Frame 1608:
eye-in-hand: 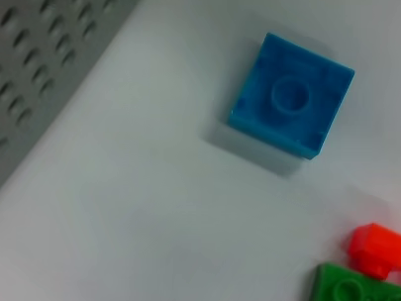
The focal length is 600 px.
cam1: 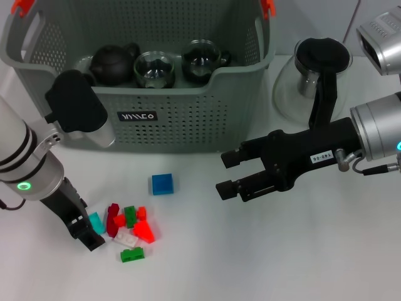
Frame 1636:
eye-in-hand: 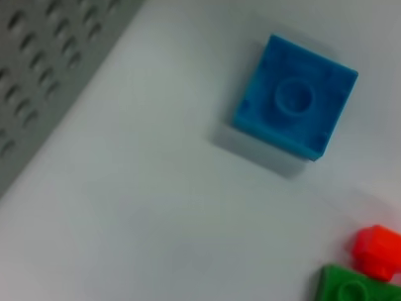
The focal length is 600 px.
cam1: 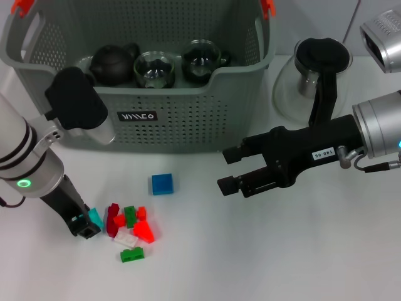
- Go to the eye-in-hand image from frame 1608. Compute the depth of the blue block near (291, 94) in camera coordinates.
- 20.3 cm
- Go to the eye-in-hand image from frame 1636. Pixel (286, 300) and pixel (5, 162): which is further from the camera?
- pixel (286, 300)
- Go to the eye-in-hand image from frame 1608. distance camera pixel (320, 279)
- 19.1 cm
